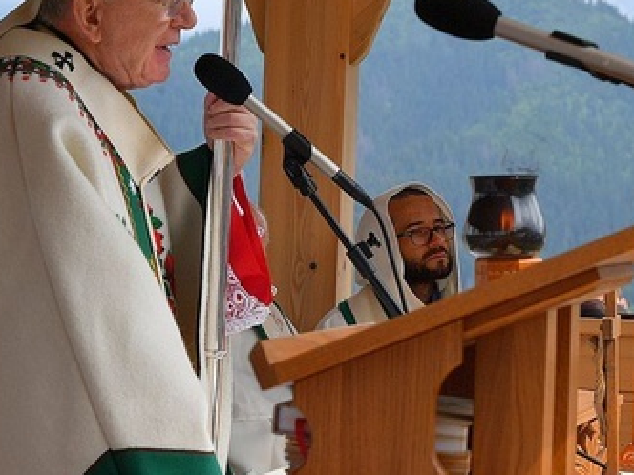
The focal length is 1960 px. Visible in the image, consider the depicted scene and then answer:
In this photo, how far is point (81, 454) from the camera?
2.79 metres

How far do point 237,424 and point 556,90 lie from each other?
9860 mm

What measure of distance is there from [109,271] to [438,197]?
3.03 metres

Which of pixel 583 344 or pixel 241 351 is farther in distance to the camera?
pixel 583 344

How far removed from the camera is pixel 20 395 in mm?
2866

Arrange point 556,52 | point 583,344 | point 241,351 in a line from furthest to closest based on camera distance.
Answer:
point 583,344 → point 241,351 → point 556,52

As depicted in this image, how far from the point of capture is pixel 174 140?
564 inches

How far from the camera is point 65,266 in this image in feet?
9.48

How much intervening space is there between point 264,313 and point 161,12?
64cm

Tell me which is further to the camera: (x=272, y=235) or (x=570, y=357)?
(x=272, y=235)

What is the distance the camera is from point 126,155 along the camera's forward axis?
336 centimetres

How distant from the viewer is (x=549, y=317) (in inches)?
82.1

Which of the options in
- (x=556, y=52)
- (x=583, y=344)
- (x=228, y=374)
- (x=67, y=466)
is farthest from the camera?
(x=583, y=344)

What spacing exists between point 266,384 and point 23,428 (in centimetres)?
82

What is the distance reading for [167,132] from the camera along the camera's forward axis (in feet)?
44.4

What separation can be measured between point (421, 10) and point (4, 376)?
103 cm

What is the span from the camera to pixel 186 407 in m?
2.82

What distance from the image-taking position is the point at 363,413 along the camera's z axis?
6.92ft

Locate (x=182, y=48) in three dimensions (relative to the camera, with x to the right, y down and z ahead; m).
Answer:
(-0.95, -1.34, 13.87)

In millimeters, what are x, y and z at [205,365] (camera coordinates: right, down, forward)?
(-189, 216, 3345)

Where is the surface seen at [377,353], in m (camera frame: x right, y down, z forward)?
(0.06, 0.12, 2.09)

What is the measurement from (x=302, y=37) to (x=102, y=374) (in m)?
3.52
